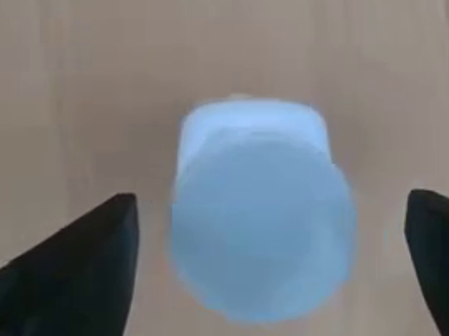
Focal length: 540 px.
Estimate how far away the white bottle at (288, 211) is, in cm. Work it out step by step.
Physical size ~ 3.6 cm
Endpoints: (173, 211), (353, 211)
Size in pixels = 353 - 173 = 180 px
Depth = focal length * physical size / size in pixels = 540 * 3.6 / 180 = 10.8 cm
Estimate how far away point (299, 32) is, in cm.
18.6
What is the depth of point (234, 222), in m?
0.108
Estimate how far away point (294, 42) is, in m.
0.186
